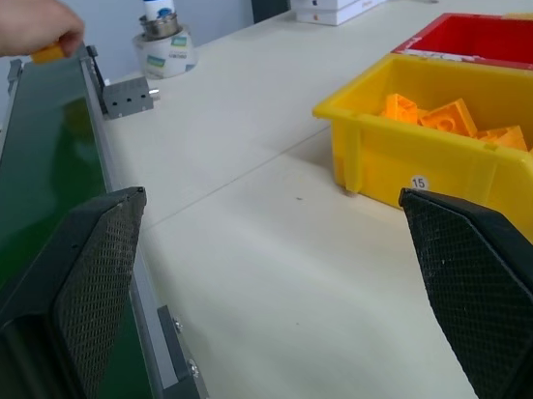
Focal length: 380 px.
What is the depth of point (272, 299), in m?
0.240
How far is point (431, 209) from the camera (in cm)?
8.7
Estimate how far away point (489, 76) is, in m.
0.289
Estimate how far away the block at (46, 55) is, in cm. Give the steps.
Real size ≈ 3.2 cm
Edge pixels: (33, 62), (61, 49)
Size in pixels = √((61 − 33)² + (62 − 49)²) = 31 px
Depth = focal length × real size / size in pixels = 380 × 3.2 / 31 = 39.2 cm
